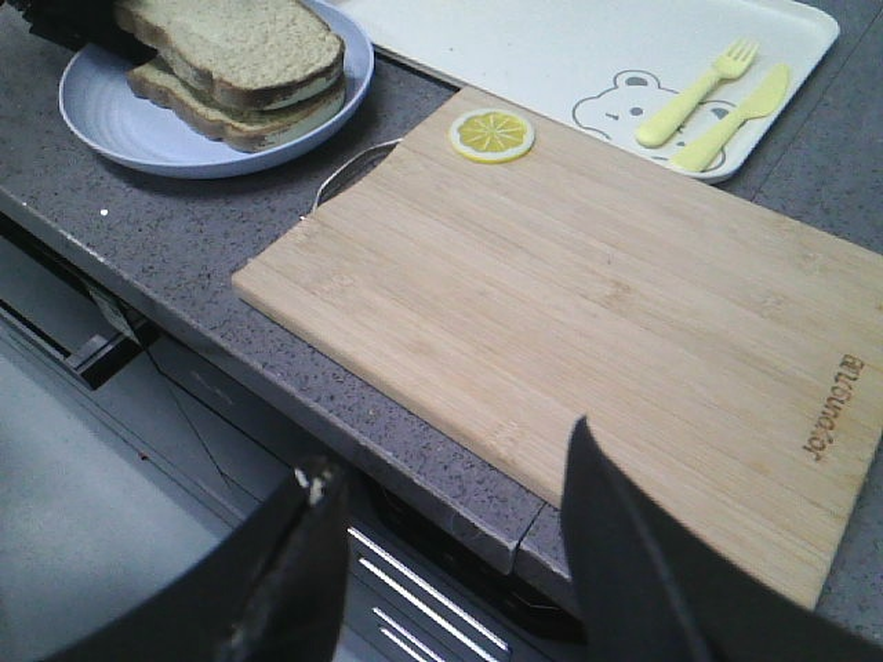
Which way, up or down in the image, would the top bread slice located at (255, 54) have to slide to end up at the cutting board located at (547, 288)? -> Down.
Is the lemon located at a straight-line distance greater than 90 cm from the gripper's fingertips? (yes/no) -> No.
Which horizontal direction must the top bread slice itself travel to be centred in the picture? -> Right.
